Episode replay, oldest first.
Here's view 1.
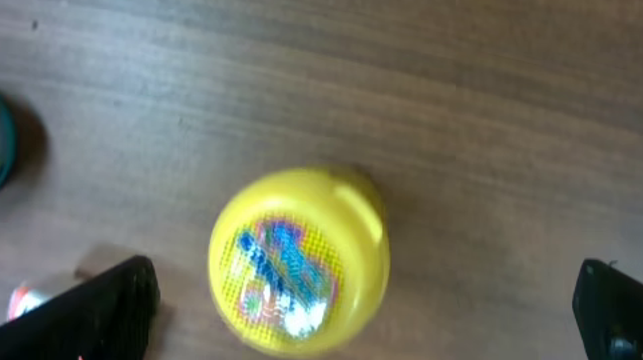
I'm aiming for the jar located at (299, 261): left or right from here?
Left
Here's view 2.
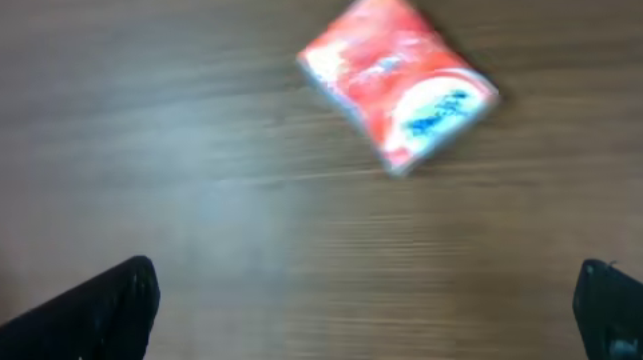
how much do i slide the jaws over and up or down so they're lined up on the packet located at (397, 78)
Right by 13 mm and up by 9 mm
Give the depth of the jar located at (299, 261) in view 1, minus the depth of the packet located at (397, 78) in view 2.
-66 mm
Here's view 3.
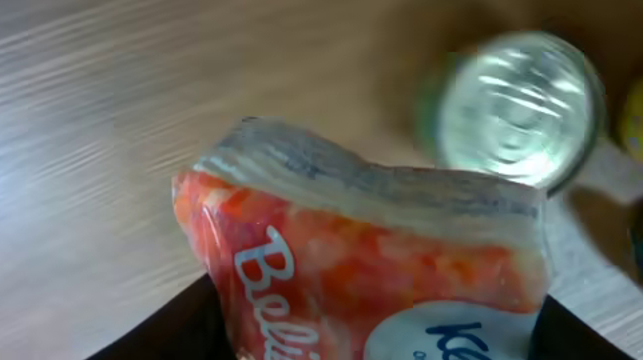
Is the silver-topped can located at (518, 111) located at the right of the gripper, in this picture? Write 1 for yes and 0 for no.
1
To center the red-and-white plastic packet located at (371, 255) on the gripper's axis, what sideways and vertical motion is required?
Right by 1 mm and up by 25 mm
